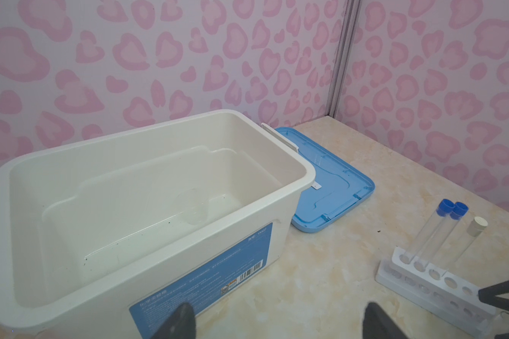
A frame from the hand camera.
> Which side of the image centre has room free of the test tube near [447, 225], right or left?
left
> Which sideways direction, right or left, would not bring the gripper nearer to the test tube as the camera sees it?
left
